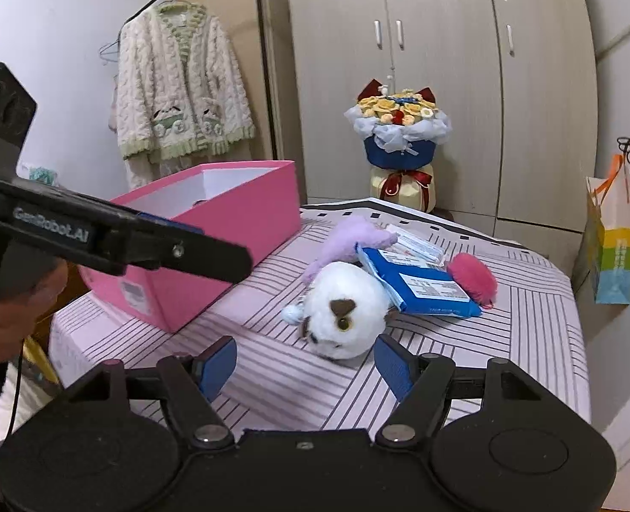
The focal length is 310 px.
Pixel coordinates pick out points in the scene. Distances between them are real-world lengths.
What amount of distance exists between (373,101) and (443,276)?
2.055 feet

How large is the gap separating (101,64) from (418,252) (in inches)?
69.54

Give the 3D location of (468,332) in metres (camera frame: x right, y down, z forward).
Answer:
(0.150, 0.072, 0.276)

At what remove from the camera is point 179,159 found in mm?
1200

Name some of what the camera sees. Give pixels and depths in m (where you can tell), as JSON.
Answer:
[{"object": "blue packet", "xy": [419, 286], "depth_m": 0.272}, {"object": "purple plush", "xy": [351, 239], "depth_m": 0.339}, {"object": "pink box", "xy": [223, 230]}, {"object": "pink fuzzy ball", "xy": [474, 277], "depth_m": 0.302}, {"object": "flower bouquet", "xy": [402, 141], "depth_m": 0.726}, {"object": "cardigan", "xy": [181, 81], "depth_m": 0.974}]

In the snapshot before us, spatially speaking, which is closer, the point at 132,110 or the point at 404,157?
the point at 404,157

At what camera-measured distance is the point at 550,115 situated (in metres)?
0.71

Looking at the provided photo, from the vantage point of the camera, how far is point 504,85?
29.32 inches

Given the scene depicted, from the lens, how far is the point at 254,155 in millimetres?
1385

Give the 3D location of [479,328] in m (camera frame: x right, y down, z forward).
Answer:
(0.164, 0.070, 0.280)

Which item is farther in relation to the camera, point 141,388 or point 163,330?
point 163,330

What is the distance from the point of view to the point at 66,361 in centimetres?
30.6

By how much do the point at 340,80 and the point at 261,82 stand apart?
0.40m

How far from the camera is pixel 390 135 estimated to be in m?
0.72

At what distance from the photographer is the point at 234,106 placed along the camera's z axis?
1149 mm

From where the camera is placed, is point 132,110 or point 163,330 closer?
point 163,330

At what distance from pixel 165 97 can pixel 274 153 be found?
1.556ft

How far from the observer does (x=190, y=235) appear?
129 mm
